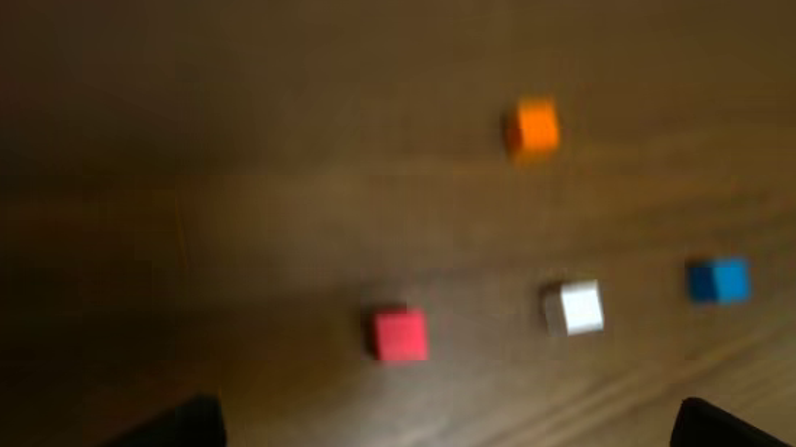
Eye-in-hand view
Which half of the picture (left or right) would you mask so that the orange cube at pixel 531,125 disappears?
right
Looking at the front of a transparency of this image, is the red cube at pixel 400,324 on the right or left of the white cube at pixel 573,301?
left
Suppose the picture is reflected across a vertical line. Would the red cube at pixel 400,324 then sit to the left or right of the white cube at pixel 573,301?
right
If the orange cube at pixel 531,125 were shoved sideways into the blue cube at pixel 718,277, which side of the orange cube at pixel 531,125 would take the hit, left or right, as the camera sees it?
right
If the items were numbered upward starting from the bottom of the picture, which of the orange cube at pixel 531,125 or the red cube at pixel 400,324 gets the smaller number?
the red cube
